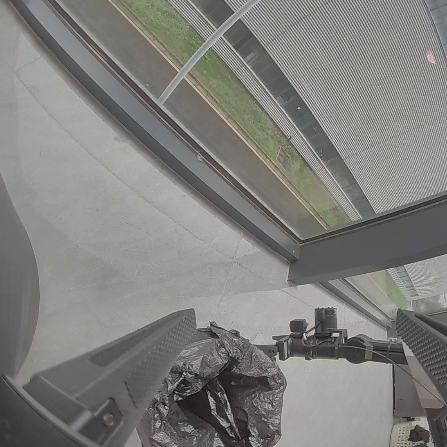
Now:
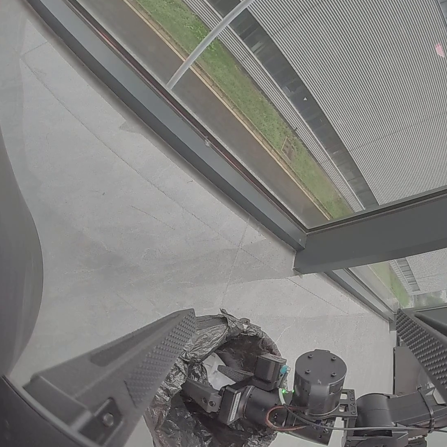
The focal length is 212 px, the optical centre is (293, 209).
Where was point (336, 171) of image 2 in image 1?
[330, 181]
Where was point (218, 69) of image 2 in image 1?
[212, 79]
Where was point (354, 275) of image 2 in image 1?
[350, 285]
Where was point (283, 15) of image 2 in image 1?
[274, 26]
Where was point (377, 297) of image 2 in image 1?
[374, 306]
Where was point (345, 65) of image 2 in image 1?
[337, 75]
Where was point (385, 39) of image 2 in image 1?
[376, 48]
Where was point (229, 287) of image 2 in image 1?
[225, 300]
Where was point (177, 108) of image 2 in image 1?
[169, 120]
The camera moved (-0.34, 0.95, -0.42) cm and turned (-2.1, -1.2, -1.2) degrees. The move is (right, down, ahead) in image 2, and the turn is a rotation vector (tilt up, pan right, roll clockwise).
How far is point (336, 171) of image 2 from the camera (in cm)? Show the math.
In image 1: (330, 181)
Lens distortion: small
With the camera's turn undone = (330, 181) rotated by (2.1, 1.2, 1.2) degrees = (335, 174)
Parallax in y = 174 − 171 = 3 px, too small to triangulate
Depth ≈ 64.2 cm
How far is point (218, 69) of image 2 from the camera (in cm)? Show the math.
In image 1: (212, 79)
Lens distortion: too large to triangulate
Depth ≈ 44.0 cm
